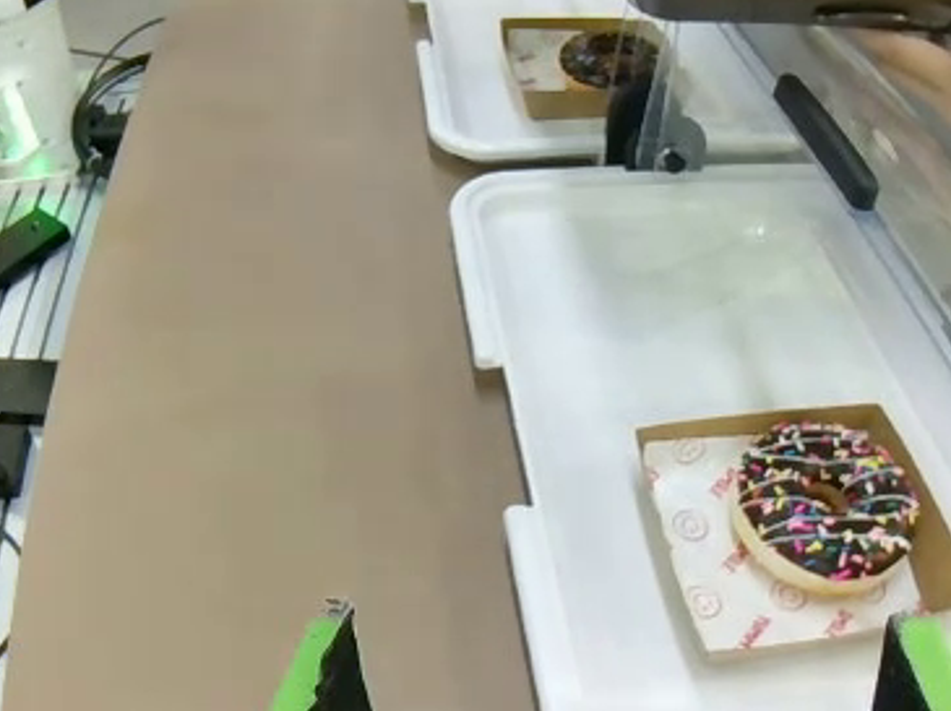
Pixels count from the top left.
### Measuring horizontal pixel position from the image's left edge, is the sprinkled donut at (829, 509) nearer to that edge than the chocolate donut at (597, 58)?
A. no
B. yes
A. no

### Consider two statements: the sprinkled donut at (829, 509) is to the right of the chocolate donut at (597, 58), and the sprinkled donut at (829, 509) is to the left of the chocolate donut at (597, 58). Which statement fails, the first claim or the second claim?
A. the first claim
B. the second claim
B. the second claim

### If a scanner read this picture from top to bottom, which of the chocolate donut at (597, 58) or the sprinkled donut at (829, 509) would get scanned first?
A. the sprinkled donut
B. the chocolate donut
B. the chocolate donut

